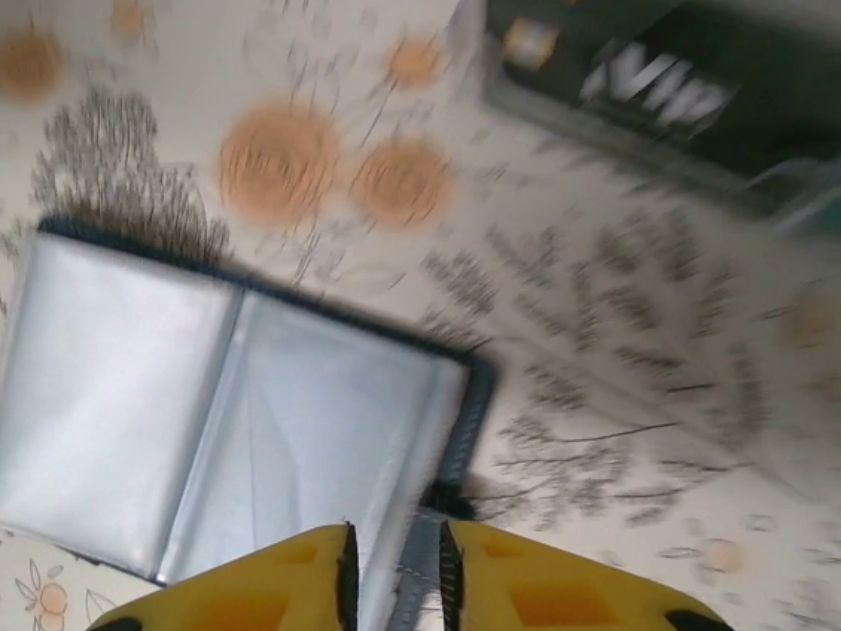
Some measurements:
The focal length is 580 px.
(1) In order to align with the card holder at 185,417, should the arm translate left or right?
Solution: Left.
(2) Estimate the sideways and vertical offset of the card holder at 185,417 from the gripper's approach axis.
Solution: Left by 6.4 centimetres, then down by 2.8 centimetres.
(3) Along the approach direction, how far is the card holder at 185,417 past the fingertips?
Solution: 8.1 centimetres.
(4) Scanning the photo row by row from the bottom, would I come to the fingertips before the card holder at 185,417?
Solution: Yes.
